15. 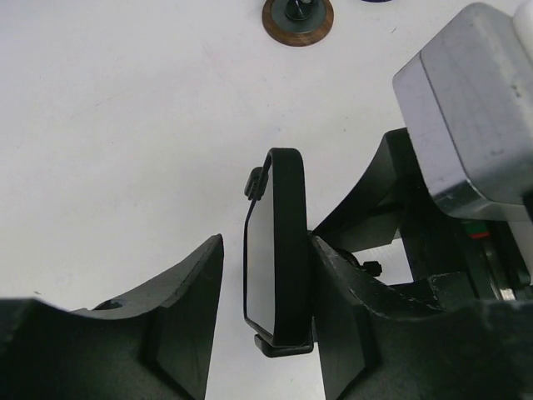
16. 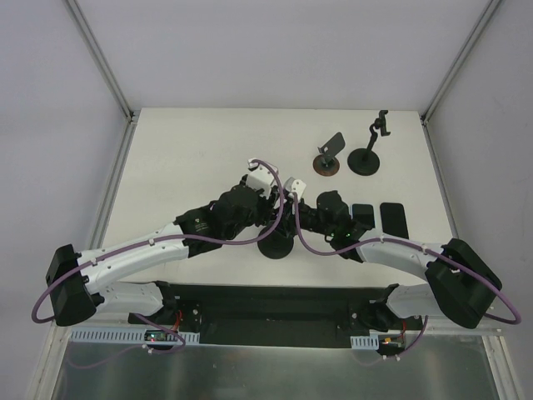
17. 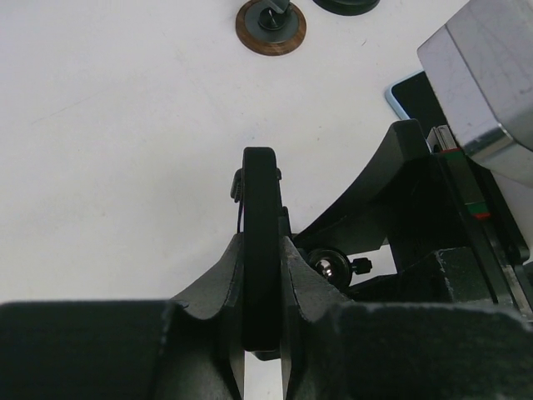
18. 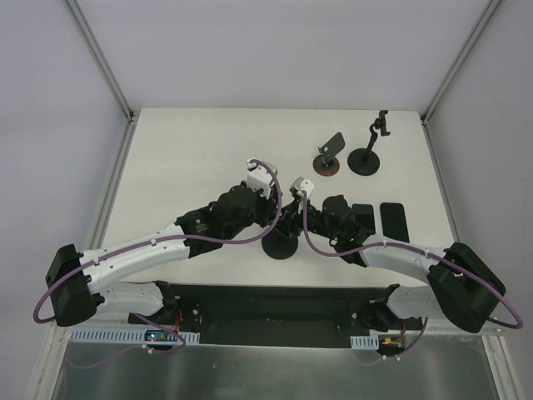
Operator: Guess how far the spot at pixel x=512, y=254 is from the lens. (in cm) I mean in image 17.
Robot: 11 centimeters
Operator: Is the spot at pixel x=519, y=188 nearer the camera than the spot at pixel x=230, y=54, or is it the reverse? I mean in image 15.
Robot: the spot at pixel x=519, y=188
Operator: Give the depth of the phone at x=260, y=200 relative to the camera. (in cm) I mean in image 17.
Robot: 12 centimeters
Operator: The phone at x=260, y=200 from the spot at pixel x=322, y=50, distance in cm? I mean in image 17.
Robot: 38 centimeters
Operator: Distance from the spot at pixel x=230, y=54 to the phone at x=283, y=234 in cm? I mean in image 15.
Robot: 35 centimeters
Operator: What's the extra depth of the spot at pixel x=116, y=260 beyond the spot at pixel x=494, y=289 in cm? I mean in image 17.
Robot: 23 centimeters
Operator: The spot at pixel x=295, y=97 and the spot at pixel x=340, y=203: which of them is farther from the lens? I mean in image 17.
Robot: the spot at pixel x=295, y=97
